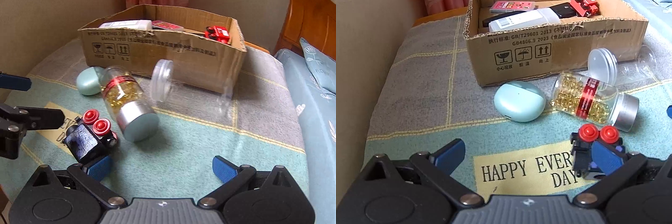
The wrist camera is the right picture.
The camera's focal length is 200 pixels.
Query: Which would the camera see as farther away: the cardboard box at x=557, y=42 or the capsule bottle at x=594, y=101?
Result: The cardboard box.
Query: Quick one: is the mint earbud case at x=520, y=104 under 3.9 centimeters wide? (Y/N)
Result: N.
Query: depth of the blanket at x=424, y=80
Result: About 26.9 centimeters.
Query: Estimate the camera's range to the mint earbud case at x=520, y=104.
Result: About 21.3 centimeters.
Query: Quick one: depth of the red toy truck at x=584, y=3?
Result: About 33.2 centimeters.
